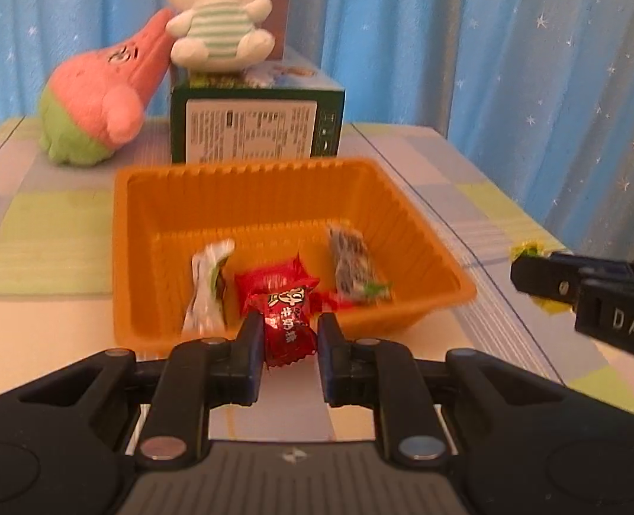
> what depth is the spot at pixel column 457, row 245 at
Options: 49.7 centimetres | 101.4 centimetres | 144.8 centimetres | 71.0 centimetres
49.7 centimetres
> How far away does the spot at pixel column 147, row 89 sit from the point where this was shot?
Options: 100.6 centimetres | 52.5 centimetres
52.5 centimetres
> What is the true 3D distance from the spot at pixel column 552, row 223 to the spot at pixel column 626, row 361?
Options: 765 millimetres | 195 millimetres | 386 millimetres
765 millimetres
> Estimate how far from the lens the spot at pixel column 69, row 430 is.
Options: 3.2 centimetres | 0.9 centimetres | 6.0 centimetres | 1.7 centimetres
6.0 centimetres
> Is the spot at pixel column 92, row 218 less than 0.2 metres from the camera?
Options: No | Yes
No
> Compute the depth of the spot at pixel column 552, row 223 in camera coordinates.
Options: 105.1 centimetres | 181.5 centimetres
105.1 centimetres
